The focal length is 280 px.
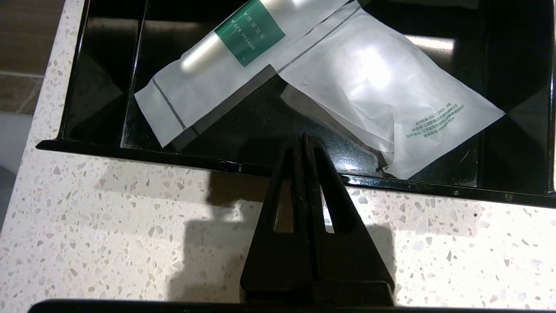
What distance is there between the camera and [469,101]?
4.94 inches

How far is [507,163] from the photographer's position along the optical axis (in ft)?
0.412

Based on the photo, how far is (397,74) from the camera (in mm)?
129

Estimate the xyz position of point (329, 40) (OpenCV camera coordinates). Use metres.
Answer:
(0.026, -0.060, 0.140)

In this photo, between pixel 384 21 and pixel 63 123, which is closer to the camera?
pixel 63 123

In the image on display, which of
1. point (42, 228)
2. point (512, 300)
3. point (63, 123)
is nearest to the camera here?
point (63, 123)

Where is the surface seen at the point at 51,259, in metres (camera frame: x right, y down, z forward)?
(-0.133, 0.058, 0.165)

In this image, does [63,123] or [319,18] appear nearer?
[63,123]

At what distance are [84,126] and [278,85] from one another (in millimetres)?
100

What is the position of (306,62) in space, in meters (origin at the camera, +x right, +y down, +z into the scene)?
(0.014, -0.047, 0.135)

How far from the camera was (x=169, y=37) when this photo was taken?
164 mm

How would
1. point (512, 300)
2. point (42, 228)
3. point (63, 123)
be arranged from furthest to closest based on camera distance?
point (42, 228), point (512, 300), point (63, 123)

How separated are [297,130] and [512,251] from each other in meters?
0.129

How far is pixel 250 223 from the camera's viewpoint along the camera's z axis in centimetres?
15.7

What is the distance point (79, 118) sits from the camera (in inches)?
5.08

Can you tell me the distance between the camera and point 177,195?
0.534 ft

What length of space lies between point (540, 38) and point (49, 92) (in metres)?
0.264

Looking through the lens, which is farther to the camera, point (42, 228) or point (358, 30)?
point (42, 228)

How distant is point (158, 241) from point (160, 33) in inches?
4.77

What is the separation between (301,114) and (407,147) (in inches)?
2.35

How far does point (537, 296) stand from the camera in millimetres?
142

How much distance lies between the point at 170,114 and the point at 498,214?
0.183 meters

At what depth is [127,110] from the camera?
0.160 m
